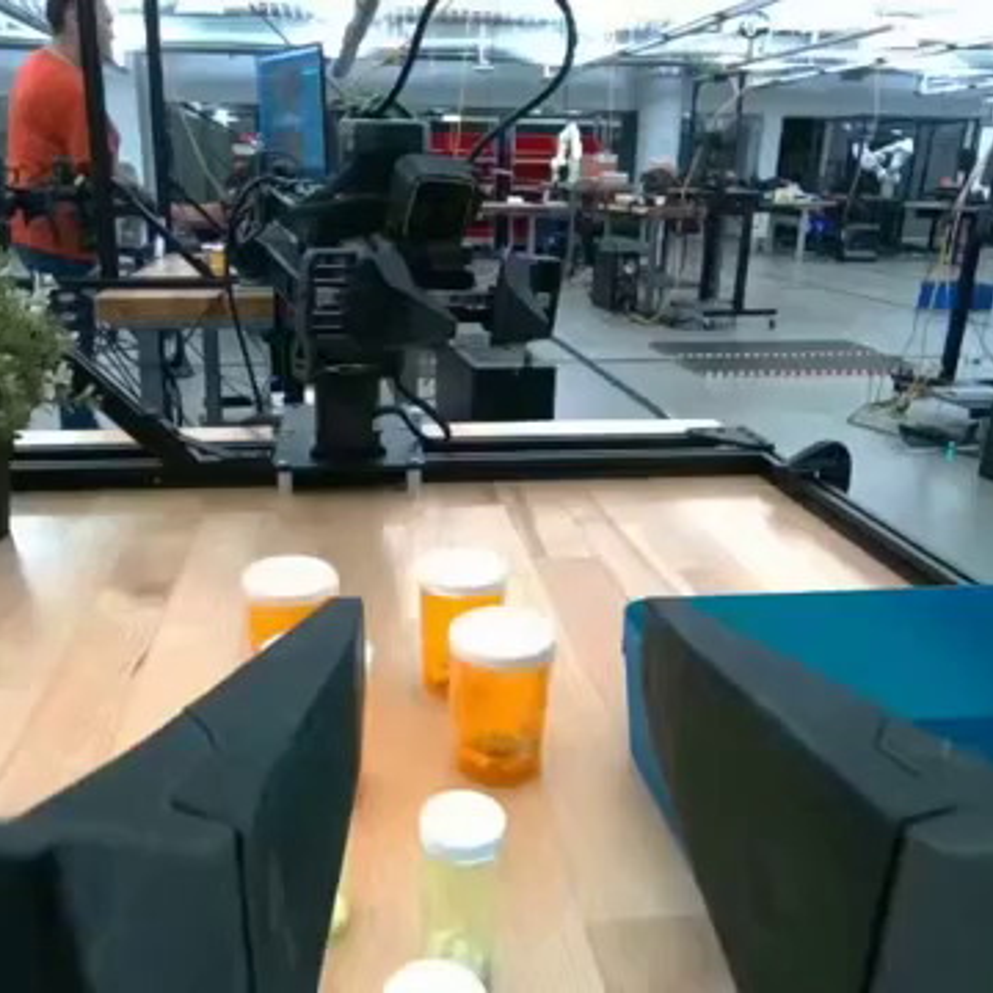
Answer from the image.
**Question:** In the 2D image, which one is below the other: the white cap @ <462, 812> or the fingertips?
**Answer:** the white cap @ <462, 812>

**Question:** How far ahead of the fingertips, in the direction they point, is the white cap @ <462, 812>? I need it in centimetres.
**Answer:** around 13.3 centimetres

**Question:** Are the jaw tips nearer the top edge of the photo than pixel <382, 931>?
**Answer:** yes

